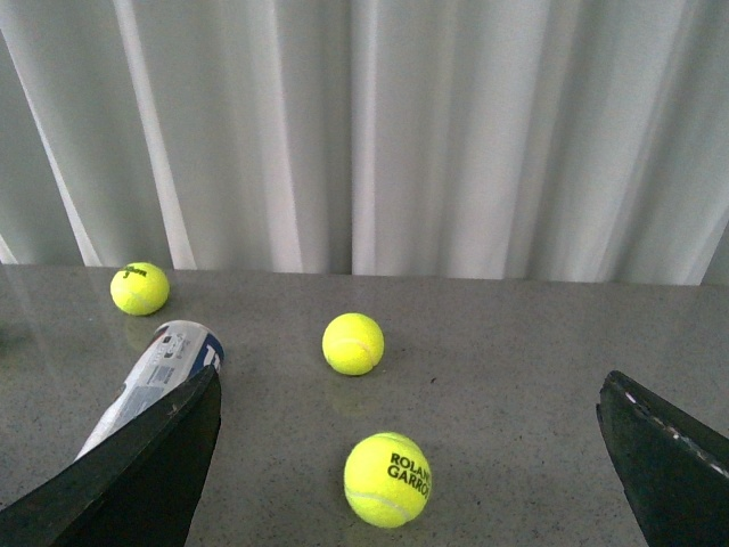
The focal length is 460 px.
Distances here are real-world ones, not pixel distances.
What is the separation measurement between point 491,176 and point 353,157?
190 millimetres

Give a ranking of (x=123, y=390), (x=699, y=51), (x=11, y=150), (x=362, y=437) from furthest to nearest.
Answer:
(x=11, y=150) > (x=699, y=51) > (x=362, y=437) > (x=123, y=390)

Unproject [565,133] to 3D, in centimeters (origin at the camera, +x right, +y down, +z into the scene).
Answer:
(27.5, -19.9, 61.9)

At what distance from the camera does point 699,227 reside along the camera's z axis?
64.5 cm

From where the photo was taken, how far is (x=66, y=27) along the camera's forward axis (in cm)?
55.3

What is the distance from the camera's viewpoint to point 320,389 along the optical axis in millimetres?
489

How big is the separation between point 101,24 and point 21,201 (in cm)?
30.9

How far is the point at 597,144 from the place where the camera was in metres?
0.60

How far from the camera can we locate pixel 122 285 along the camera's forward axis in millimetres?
568

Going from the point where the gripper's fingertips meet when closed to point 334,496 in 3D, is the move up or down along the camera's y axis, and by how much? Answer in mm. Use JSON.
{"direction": "down", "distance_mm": 159}

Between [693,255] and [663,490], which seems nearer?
[663,490]

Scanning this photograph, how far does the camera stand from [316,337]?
56.8cm

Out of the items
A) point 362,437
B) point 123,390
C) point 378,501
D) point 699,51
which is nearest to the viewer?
point 378,501

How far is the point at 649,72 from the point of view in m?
0.54

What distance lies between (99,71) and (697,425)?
71.7 centimetres

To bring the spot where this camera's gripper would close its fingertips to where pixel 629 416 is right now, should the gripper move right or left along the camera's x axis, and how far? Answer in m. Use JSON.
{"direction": "right", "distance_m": 0.044}

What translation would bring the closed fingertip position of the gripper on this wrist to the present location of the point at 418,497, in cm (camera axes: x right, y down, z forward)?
(3.1, 13.6, 22.7)

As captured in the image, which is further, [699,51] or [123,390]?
[699,51]

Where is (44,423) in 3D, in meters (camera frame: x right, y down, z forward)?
(-0.316, 0.143, 0.444)

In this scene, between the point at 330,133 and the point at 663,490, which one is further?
the point at 330,133

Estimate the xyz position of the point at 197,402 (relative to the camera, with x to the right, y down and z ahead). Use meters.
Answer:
(-0.032, 0.024, 0.087)

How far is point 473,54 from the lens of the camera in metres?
0.55

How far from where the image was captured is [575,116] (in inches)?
23.81

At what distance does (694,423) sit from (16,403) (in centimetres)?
57.8

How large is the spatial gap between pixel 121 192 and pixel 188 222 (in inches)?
4.78

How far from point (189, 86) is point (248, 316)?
0.31 m

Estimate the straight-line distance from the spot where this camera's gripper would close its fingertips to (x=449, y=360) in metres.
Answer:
0.45
